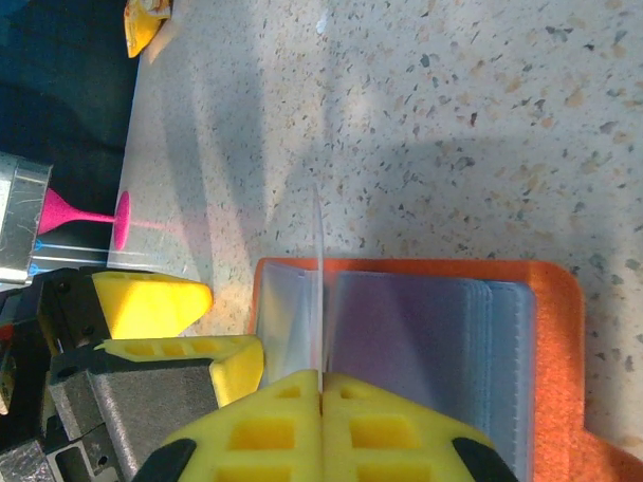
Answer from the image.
**What distance separates point column 54, row 441 from the card holder at pixel column 553, row 301?**
Roughly 14.5 centimeters

**How do the card holder at pixel column 553, row 301 and point column 90, row 47 compare, which is closer to the camera?**
The card holder at pixel column 553, row 301

**Determine the distance from point column 90, row 47 to point column 575, row 134.**
Roughly 65.8 centimeters

**Estimate, in the real 3D scene, the distance from point column 142, row 370 to point column 446, row 236.**
Roughly 10.0 centimeters

**Taking depth into account, what's the distance between point column 524, row 291 and point column 62, row 325?**
Roughly 21.2 centimeters

